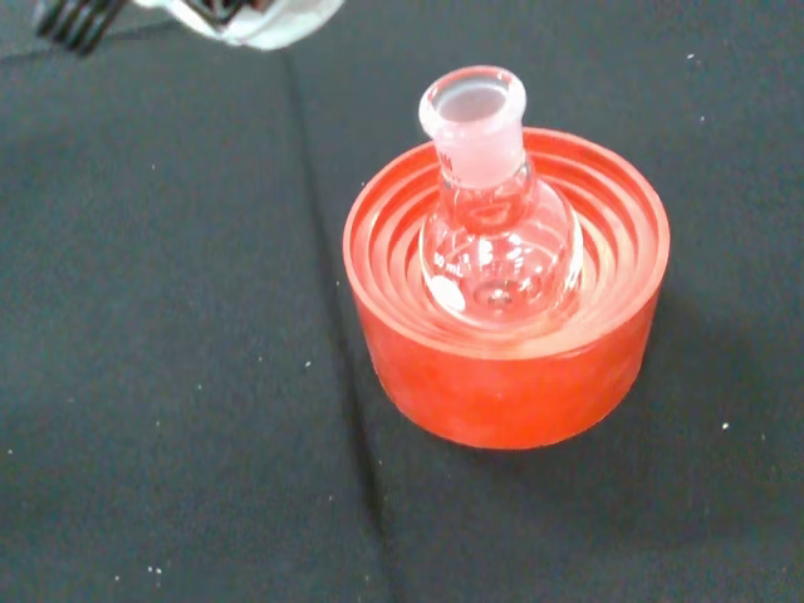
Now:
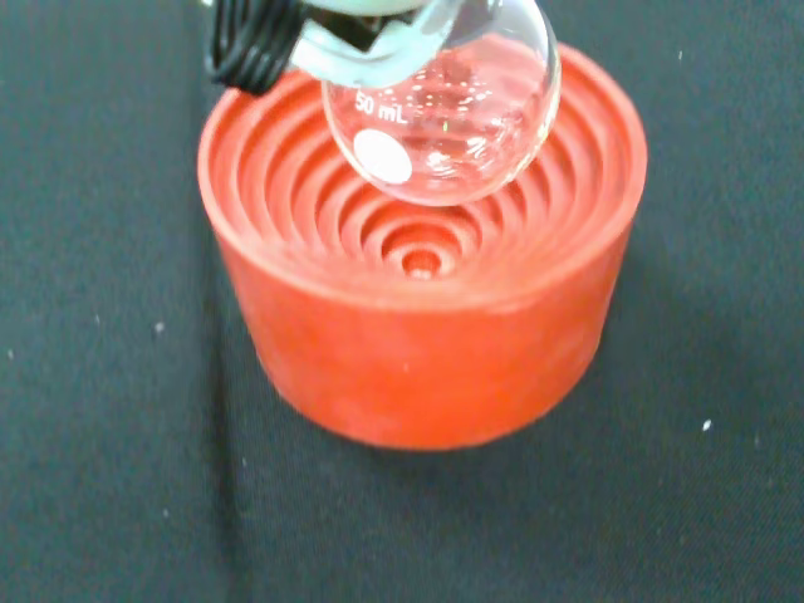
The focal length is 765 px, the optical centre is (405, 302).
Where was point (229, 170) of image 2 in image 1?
[363, 258]
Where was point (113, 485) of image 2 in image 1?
[290, 481]
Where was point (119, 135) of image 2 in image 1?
[255, 211]
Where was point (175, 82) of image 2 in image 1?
[292, 164]
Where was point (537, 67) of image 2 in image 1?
moved
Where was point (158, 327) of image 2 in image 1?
[307, 364]
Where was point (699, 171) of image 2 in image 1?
[718, 221]
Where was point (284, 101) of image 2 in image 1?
[397, 197]
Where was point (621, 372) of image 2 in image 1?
[658, 387]
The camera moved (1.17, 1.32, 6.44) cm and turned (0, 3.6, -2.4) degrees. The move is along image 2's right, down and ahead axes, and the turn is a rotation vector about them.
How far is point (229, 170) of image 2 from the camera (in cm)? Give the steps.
Match in image 1: (363, 258)
Lens distortion: small
With the camera's turn undone = (363, 258) rotated by (0, -3.6, 2.4) degrees = (316, 255)
Disparity in x = 316 - 229 = 87 px
Pixels from centre = 316 - 405 = -89 px
Depth = (focal length * move right - pixels from centre * move ahead) / disparity = (765 * 1.17 - (-89) * 6.44) / 87 = (895.05 - (-573.16)) / 87 = 1468.21 / 87 = 16.9 cm
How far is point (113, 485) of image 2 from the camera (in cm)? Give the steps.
Match in image 1: (290, 481)
Lens distortion: small
With the camera's turn undone = (290, 481) rotated by (0, -3.6, 2.4) degrees = (233, 477)
Disparity in x = 233 - 113 = 120 px
Pixels from centre = 233 - 405 = -172 px
Depth = (focal length * move right - pixels from centre * move ahead) / disparity = (765 * 1.17 - (-172) * 6.44) / 120 = (895.05 - (-1107.68)) / 120 = 2002.73 / 120 = 16.7 cm
